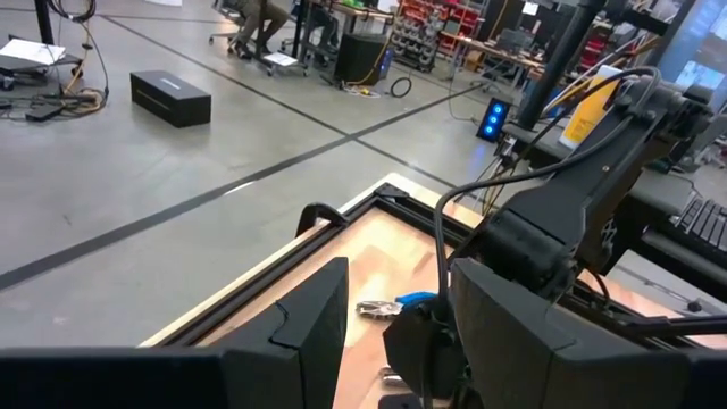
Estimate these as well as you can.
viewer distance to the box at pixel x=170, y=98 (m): 2.58
